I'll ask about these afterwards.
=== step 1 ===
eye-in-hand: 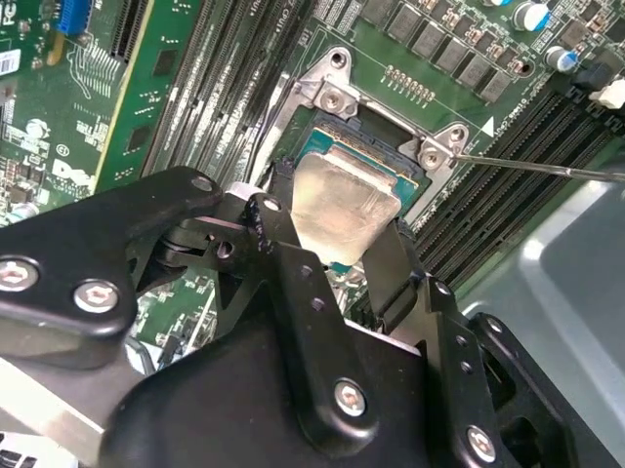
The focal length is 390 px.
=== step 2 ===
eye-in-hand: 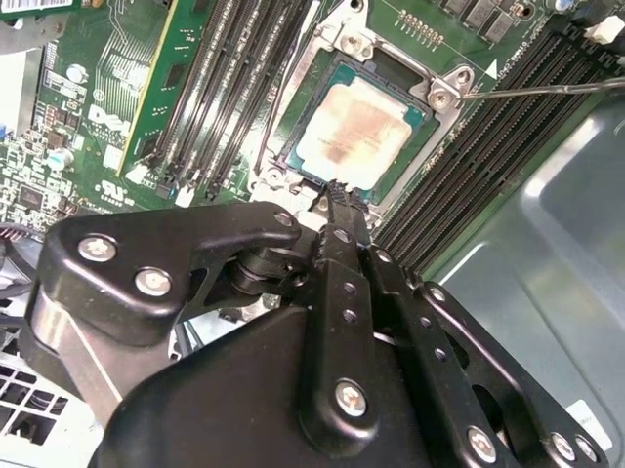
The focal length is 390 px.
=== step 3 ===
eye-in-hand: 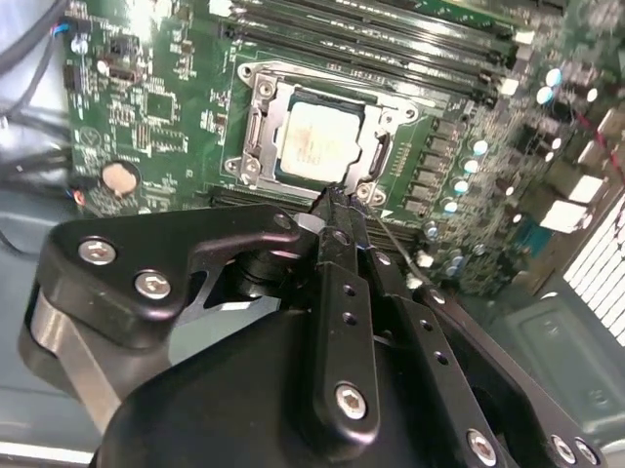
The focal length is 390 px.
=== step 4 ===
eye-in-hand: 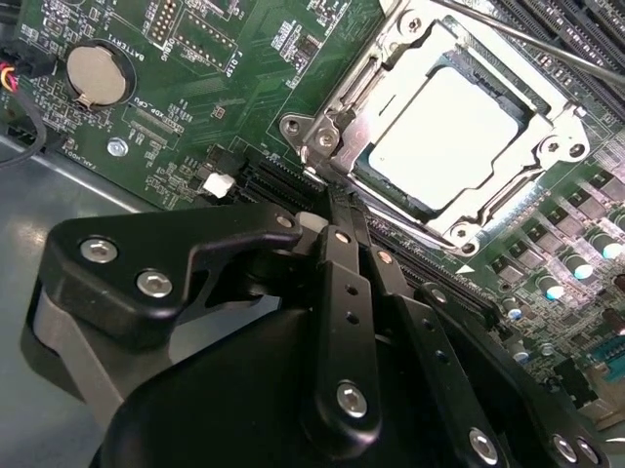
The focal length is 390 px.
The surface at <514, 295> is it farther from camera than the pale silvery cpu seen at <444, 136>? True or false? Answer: True.
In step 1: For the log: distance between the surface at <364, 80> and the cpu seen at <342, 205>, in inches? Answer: Approx. 1.9 in.
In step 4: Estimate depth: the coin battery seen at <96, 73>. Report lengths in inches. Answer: Approx. 5.2 in.
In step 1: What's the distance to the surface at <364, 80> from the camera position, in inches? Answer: Approx. 5.7 in.
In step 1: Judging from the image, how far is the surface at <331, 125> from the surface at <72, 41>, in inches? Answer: Approx. 3.9 in.
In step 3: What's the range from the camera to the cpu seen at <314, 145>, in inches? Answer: Approx. 8.8 in.
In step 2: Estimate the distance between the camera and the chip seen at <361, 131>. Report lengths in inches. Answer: Approx. 6.9 in.
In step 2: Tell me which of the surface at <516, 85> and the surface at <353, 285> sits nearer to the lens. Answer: The surface at <353, 285>.
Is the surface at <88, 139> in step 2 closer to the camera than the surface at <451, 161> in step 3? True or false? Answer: True.
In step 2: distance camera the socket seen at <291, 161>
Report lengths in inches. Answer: Approx. 7.4 in.
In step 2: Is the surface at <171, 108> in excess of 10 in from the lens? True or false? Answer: False.
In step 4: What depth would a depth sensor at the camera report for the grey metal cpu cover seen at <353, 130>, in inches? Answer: Approx. 5.5 in.
